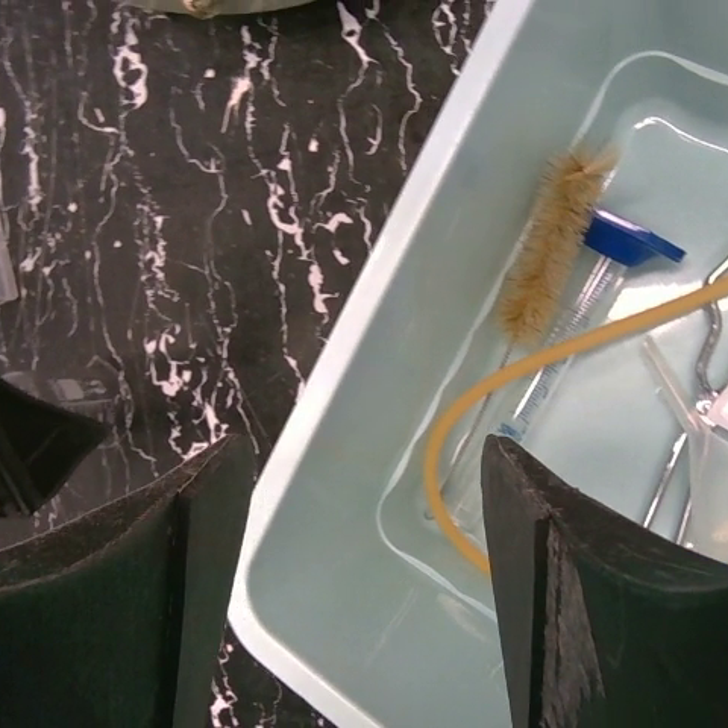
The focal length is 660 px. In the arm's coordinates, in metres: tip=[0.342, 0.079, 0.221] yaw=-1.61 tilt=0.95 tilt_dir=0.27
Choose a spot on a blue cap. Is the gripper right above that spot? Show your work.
Blue cap: pixel (616, 238)
Spot straight below the gripper: (530, 408)
Error right in the picture ≈ 0.044 m
Error up in the picture ≈ 0.076 m
Picture right, in the arm's axes = (cos(yaw), sin(yaw)) = (cos(-1.61), sin(-1.61)) = (-0.039, -0.999)
Picture up, in the arm's axes = (-sin(yaw), cos(yaw)) = (0.999, -0.039)
Move = error right * picture right + error up * picture up = 0.044 * (-0.039, -0.999) + 0.076 * (0.999, -0.039) = (0.074, -0.047) m
Target = tip + move = (0.342, 0.079) + (0.074, -0.047) = (0.416, 0.032) m
Distance to move = sqrt(0.074^2 + (-0.047)^2) = 0.088 m
Lined up (within 0.02 m)? 0.088 >= 0.02, so no
